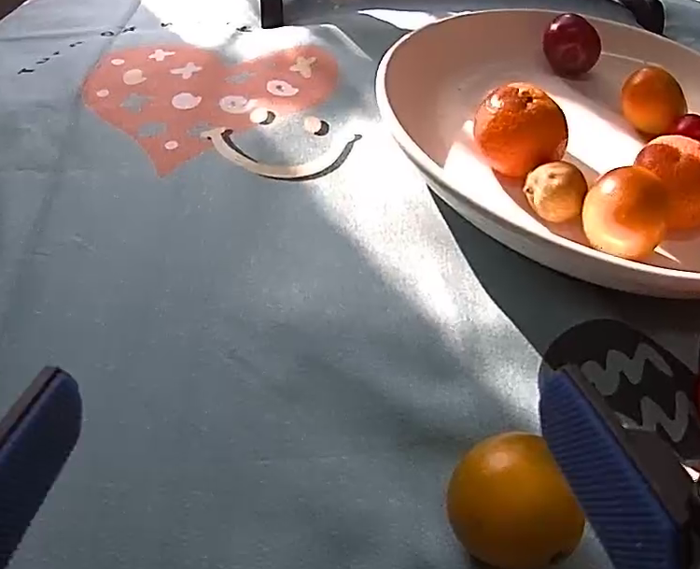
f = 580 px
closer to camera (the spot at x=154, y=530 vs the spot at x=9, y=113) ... the spot at x=154, y=530
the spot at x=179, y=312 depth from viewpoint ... 8.3 inches
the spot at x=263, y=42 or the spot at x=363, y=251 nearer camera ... the spot at x=363, y=251
